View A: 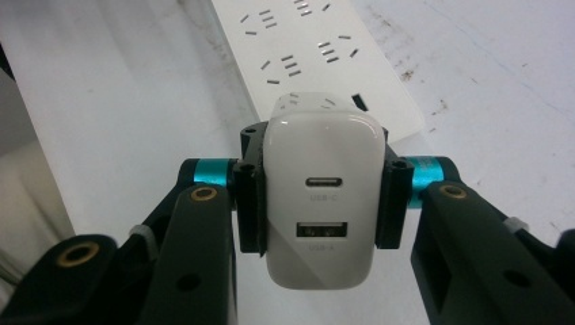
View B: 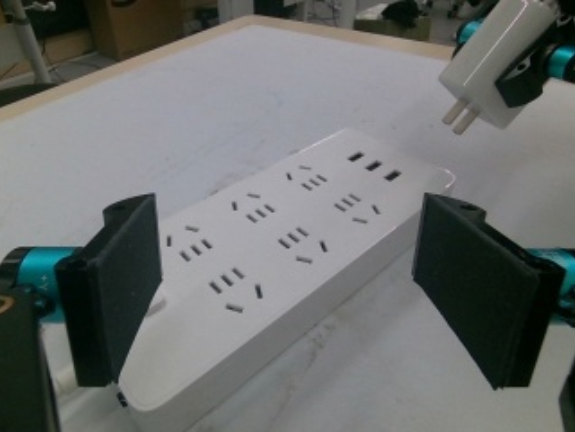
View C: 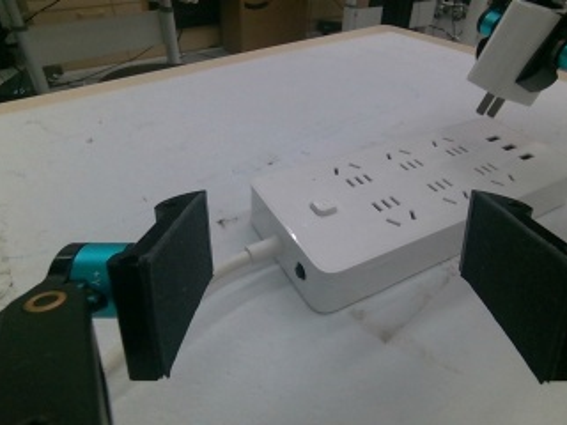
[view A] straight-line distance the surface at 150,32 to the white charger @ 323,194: 22.6 centimetres
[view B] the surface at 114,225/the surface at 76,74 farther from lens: the surface at 76,74
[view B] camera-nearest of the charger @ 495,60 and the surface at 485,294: the surface at 485,294
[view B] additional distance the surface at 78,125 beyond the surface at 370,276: 13.4 centimetres
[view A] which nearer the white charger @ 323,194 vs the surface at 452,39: the white charger @ 323,194
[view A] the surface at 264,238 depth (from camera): 9.4 centimetres
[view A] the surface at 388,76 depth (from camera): 17.5 centimetres
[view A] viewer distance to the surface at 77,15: 25.0 centimetres
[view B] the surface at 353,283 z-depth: 20.3 centimetres
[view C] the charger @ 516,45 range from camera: 21.3 centimetres
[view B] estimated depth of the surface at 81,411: 15.7 centimetres
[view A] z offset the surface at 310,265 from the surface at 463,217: 2.8 centimetres
